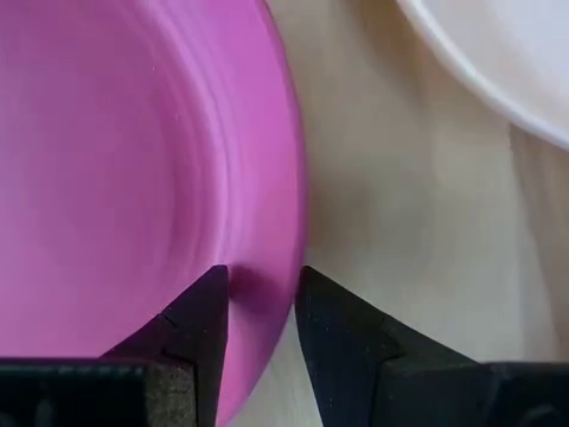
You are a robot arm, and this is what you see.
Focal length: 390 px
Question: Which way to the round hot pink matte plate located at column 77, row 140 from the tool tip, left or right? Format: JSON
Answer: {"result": "left"}

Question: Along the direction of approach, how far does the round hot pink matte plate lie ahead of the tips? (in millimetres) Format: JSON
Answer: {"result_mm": 17}

